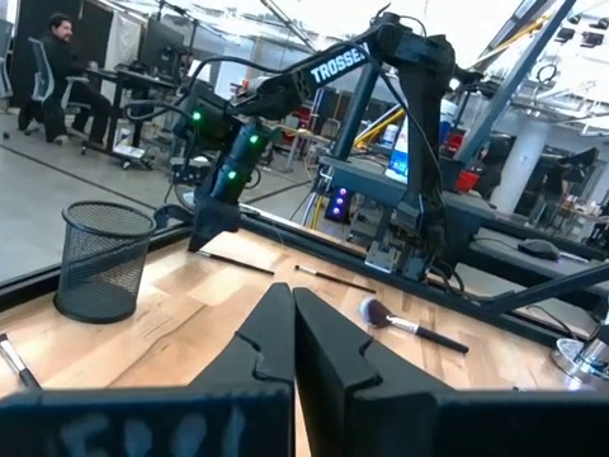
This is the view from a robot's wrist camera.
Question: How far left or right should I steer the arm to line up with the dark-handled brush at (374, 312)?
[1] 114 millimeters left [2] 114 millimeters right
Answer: 2

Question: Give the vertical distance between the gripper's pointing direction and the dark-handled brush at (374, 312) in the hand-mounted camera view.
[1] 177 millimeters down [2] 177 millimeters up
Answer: 1

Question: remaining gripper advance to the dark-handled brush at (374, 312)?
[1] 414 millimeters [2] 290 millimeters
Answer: 2

